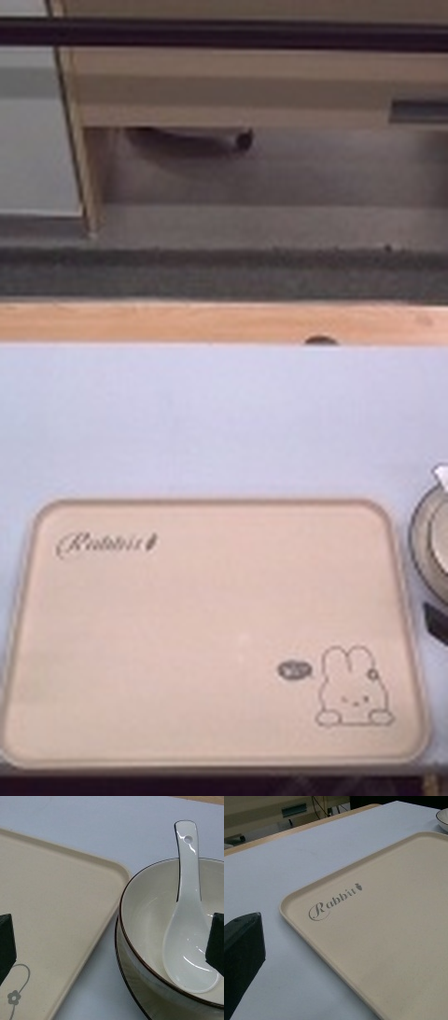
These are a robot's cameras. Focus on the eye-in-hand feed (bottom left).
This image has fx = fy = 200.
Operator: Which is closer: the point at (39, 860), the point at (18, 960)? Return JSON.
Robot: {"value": "point at (18, 960)"}
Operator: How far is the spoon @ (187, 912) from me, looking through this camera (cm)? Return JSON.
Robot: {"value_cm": 16.7}
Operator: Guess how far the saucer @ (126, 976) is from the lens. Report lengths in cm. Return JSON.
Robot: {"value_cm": 14.8}
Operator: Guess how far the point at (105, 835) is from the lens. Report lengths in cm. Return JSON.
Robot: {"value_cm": 31.2}
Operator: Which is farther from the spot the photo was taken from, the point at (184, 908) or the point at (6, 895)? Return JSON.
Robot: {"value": "point at (6, 895)"}
